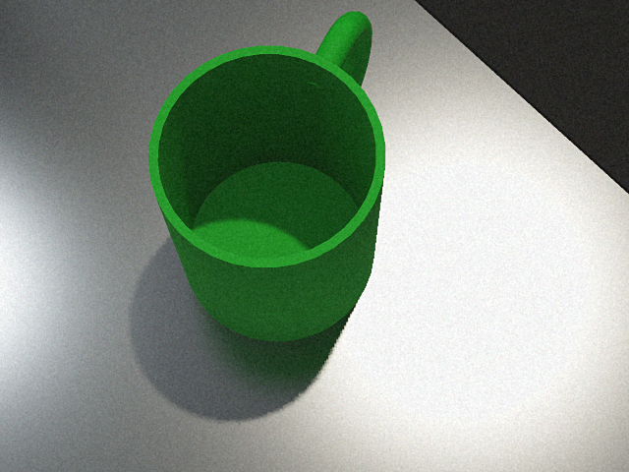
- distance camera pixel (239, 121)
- around 0.453 m
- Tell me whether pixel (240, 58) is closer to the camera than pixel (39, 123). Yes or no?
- yes
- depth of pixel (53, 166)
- around 0.503 m
